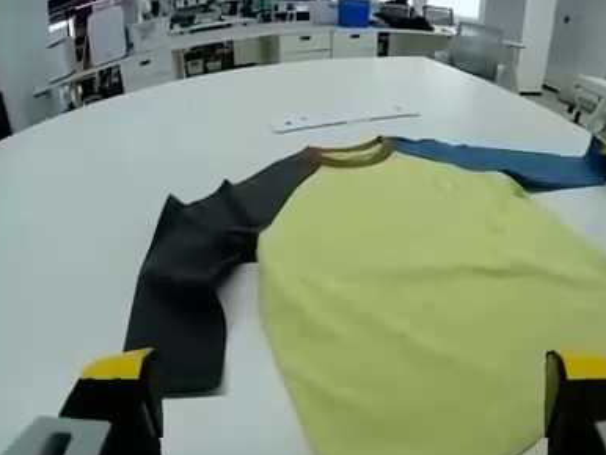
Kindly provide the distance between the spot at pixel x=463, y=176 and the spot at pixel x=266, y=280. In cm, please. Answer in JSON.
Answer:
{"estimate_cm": 30}
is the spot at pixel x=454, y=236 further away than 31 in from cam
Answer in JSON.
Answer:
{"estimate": false}
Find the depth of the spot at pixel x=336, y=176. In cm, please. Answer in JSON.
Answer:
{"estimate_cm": 42}
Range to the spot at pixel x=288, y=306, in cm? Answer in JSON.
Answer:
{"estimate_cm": 26}
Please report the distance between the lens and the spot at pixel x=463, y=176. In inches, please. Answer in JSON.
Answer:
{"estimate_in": 16}
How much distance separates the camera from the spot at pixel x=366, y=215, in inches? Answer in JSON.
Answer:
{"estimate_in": 14}
